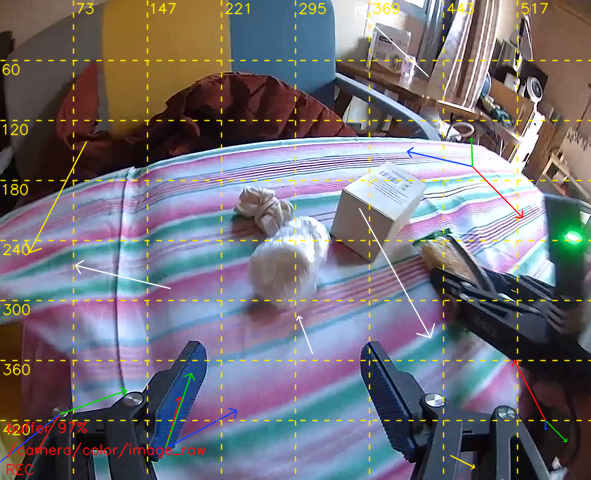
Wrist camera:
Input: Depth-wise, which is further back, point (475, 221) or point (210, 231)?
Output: point (475, 221)
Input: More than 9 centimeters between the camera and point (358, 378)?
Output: Yes.
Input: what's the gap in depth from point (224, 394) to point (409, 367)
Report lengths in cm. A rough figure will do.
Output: 3
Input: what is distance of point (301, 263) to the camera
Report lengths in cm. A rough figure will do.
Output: 18
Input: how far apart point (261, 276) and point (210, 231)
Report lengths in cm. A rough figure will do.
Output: 8
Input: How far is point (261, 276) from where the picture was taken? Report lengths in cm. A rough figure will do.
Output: 18
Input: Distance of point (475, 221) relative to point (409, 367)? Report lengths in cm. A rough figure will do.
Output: 25
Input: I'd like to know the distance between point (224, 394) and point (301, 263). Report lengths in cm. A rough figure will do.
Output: 10
